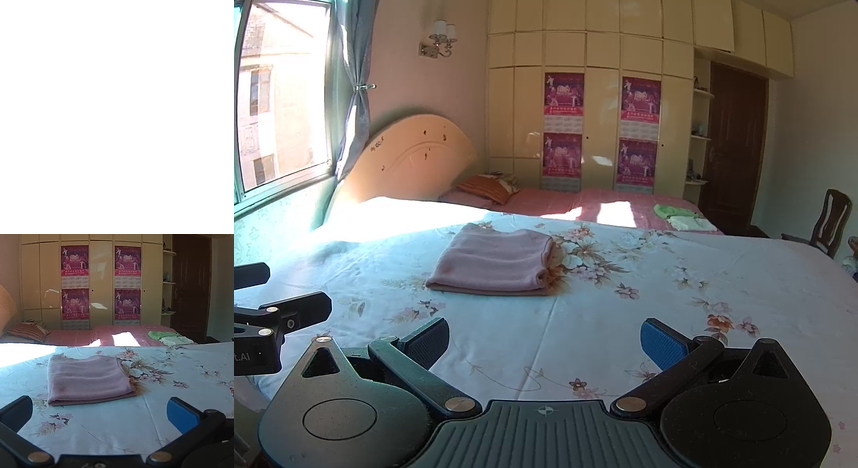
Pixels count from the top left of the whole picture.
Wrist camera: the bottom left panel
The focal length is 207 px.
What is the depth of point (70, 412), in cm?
50.8
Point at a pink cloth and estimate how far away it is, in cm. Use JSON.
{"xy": [88, 378], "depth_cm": 61.3}
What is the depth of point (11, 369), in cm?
72.7
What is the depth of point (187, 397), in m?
0.551
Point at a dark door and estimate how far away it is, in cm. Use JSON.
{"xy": [191, 285], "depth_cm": 339.4}
